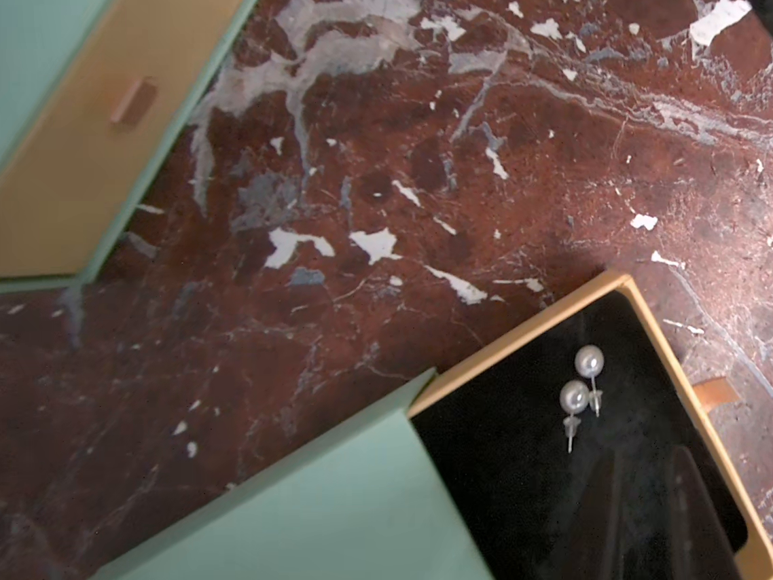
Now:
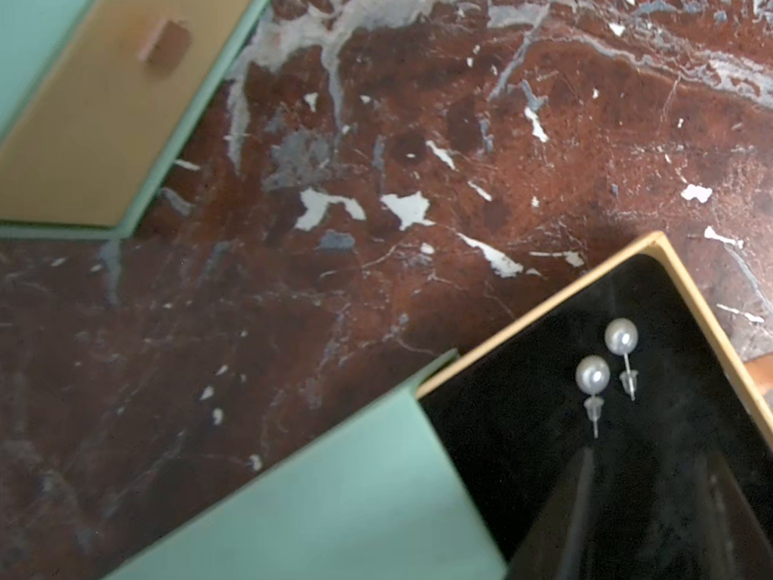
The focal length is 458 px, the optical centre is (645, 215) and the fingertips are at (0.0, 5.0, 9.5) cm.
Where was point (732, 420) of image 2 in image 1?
[681, 433]
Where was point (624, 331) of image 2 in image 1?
[592, 357]
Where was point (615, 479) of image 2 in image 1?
[581, 485]
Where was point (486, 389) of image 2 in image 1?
[465, 409]
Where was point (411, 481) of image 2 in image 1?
[399, 489]
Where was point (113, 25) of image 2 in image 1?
[85, 90]
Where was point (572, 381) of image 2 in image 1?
[552, 402]
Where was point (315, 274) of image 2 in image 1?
[286, 310]
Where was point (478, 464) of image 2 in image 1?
[459, 473]
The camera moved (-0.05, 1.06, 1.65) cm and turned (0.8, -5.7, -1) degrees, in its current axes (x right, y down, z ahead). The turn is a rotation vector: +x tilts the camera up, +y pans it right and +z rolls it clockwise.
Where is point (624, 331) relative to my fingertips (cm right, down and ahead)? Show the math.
Match in image 1: (592, 357)
Lens distortion: small, but non-square pixels can throw off triangulation
Estimated depth ≈ 10.8 cm
Right of the camera = (x - centre x) · depth / focal length = (624 - 645) · 10.8 / 458 = -0.5 cm
Down from the camera = (y - centre y) · depth / focal length = (331 - 215) · 10.8 / 458 = 2.7 cm
Offset = (right, down, depth) - fingertips = (-0.5, 2.7, 10.8) - (0.0, 5.0, 9.5) = (-0.5, -2.3, 1.3) cm
If I closed now, would that point be between the fingertips? no
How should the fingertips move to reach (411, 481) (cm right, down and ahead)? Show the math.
Match in image 1: (399, 489)
Lens distortion: small
Corrected for the turn = (399, 489) rotated by (-0.8, 5.7, 1) degrees = (449, 481)
Shift in x = 449 - 411 = 38 px
Pixels from centre = 449 - 645 = -196 px
Depth = (focal length · move right - pixels from centre · move ahead) / shift = (458 · (-0.05) - (-196) · 1.65) / 38 = (-22.9 - (-323.4)) / 38 = 300.5 / 38 = 7.9 cm
Right of the camera ≈ -4.0 cm
Down from the camera ≈ 4.3 cm
Offset = (right, down, depth) - fingertips = (-4.0, 4.3, 7.9) - (0.0, 5.0, 9.5) = (-4.0, -0.7, -1.6) cm
If I closed now, would that point be between the fingertips? maybe
